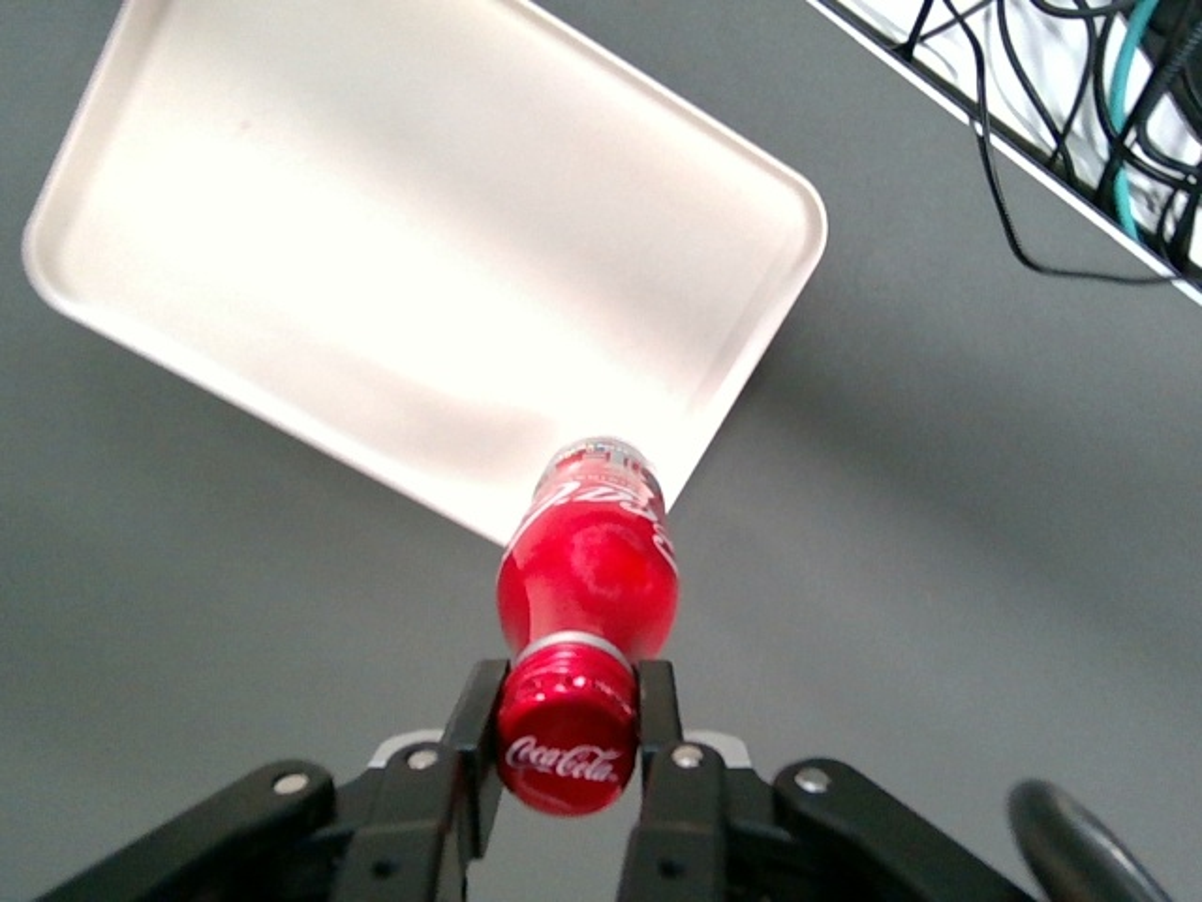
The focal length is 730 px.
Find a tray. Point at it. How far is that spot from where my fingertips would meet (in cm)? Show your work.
Where the fingertips would meet: at (564, 701), depth ≈ 15.5 cm
Tray: at (339, 243), depth ≈ 38.7 cm
Forward = object depth - fingertip depth = 38.7 - 15.5 = 23.2 cm
Right of the fingertips ≈ -13.5 cm
Down from the fingertips ≈ -16.5 cm
Straight-line distance = √(forward² + right² + down²) = √(23.2² + (-13.5)² + (-16.5)²) = 31.5 cm
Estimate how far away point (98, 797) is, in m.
0.436
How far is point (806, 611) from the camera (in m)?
0.445
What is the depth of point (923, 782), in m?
0.473
